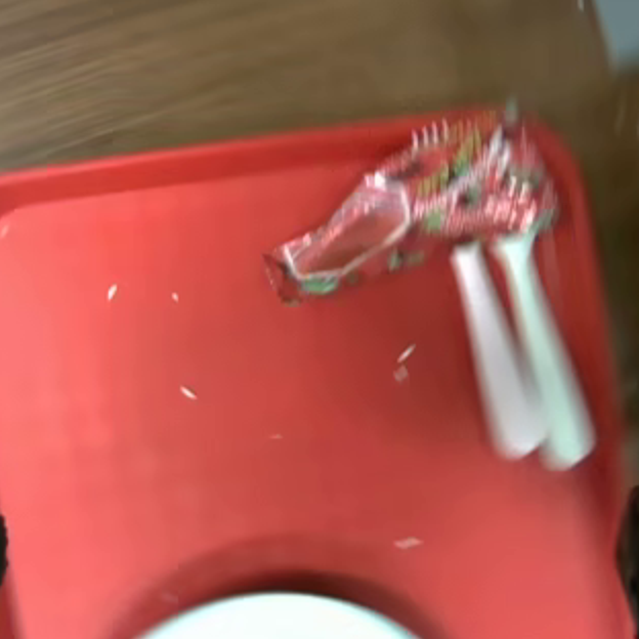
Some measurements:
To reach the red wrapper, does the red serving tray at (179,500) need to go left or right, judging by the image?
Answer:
right
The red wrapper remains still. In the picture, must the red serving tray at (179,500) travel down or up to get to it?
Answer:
up
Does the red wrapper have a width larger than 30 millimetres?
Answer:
Yes.
